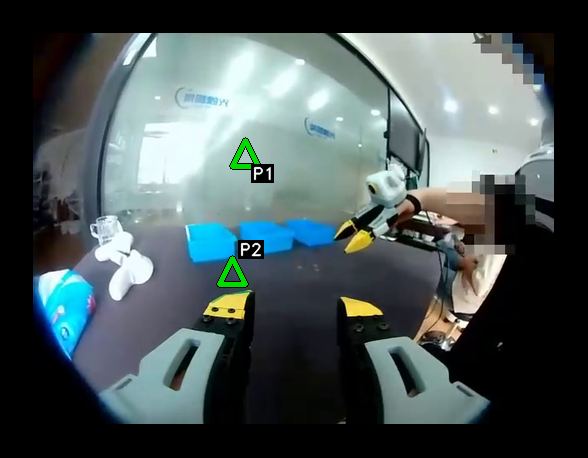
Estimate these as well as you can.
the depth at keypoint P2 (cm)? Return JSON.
{"value_cm": 33.9}

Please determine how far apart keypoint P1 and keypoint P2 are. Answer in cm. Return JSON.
{"value_cm": 51.9}

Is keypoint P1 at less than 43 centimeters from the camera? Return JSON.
{"value": false}

